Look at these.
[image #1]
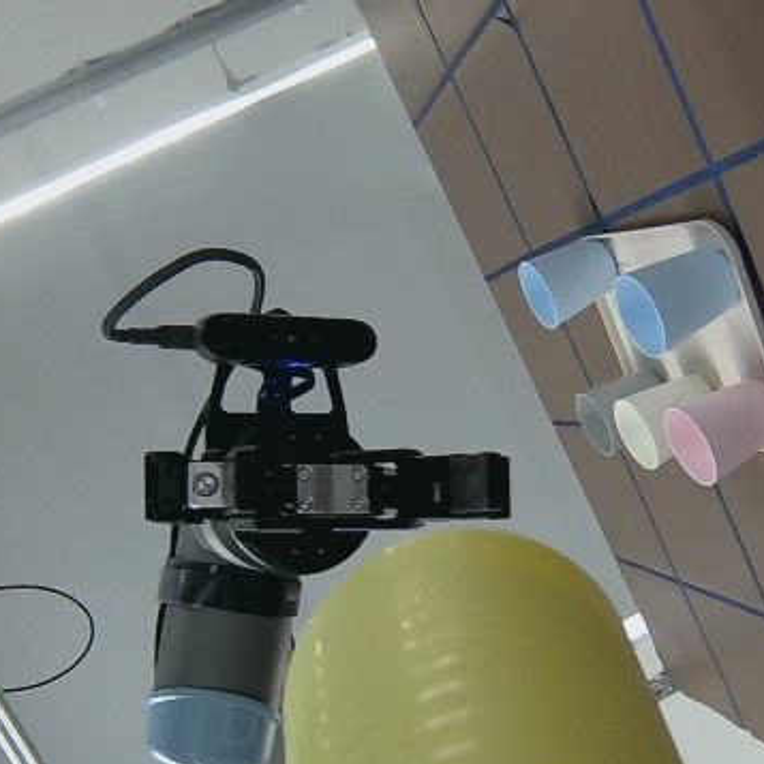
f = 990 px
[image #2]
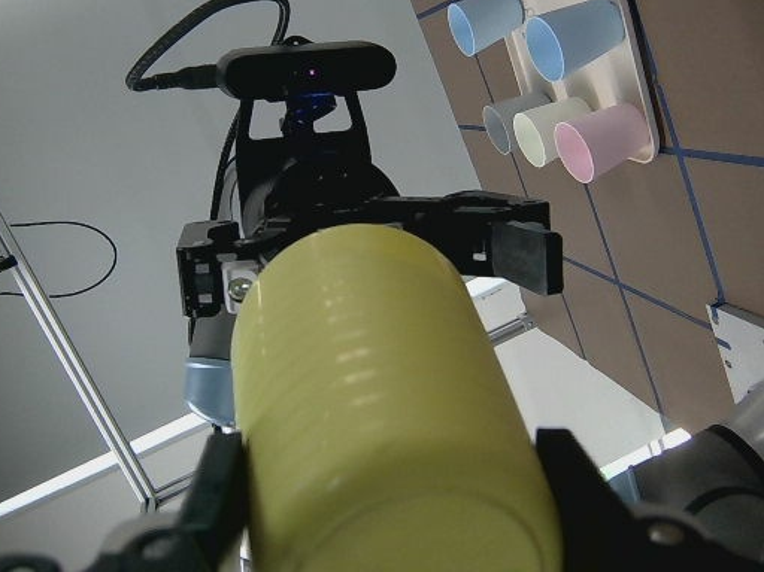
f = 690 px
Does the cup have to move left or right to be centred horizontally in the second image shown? left
